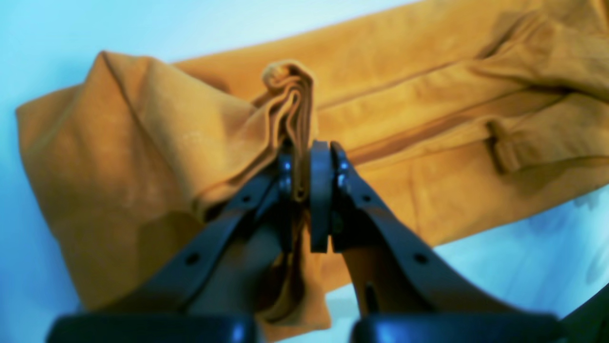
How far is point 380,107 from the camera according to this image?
0.165 m

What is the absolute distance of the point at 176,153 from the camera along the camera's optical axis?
4.48 inches

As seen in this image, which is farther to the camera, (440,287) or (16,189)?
(16,189)

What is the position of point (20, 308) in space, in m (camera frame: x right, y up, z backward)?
(-0.160, -0.074, -0.139)

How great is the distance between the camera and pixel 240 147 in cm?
11.9

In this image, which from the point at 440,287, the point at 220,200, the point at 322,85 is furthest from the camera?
the point at 322,85

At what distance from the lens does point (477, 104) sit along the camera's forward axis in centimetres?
18.2

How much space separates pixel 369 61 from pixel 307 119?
0.079 meters

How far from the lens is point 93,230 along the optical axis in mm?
131

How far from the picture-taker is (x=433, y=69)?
0.174 m

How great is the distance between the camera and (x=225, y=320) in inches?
1.53

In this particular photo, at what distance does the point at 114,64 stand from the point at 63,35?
0.136ft

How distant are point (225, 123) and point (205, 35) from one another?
0.067 m

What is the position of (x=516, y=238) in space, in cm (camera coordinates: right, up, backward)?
(15.6, -4.8, -19.3)

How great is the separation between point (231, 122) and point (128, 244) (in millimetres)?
85

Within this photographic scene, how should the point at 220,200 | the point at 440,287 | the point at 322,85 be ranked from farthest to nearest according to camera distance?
1. the point at 322,85
2. the point at 220,200
3. the point at 440,287

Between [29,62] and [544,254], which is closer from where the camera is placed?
[29,62]

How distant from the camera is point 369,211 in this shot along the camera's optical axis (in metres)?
0.080

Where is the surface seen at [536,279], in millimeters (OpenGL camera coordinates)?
(175, -81, -196)

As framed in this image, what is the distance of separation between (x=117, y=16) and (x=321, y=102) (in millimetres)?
123

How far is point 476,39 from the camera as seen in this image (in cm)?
17.9

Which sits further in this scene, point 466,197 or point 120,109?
point 466,197

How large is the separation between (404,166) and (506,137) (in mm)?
75
